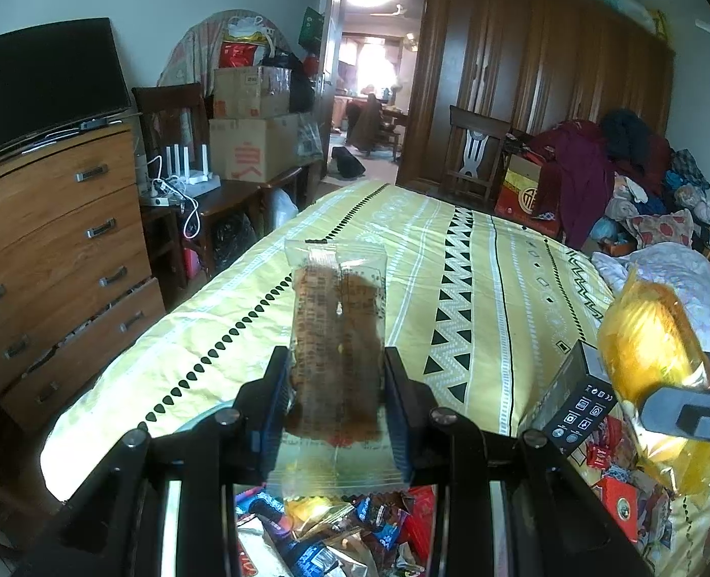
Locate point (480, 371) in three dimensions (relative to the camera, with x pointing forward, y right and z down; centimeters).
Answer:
(48.5, 21.2, 13.9)

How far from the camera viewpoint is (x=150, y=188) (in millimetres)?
934

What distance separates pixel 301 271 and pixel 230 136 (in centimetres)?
142.8

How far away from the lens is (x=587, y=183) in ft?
4.021

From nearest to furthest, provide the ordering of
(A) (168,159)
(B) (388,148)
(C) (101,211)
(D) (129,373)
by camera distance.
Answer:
(D) (129,373)
(C) (101,211)
(A) (168,159)
(B) (388,148)

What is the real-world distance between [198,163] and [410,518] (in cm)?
133.8

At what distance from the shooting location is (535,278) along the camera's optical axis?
802 millimetres

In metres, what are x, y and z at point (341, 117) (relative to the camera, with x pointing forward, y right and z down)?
(3.955, -0.162, -2.410)

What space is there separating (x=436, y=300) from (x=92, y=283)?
0.944m

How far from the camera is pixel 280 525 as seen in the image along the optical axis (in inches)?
7.97

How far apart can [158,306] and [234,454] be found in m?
1.153

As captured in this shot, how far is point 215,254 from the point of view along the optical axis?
3.929 ft

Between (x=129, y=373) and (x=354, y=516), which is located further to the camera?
(x=129, y=373)

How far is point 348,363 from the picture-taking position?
3.95 inches

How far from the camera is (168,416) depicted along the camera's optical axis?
30.8 cm

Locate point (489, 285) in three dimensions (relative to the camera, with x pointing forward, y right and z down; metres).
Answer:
(0.723, 0.333, -0.007)

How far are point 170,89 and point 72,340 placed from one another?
1105mm

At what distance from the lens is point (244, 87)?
1.156 m

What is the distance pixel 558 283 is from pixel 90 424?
112.0cm

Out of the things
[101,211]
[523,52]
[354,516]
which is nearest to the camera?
[354,516]

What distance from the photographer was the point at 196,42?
3.276 ft

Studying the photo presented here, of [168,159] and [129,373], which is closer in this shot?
[129,373]

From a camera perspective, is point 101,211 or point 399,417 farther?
point 101,211
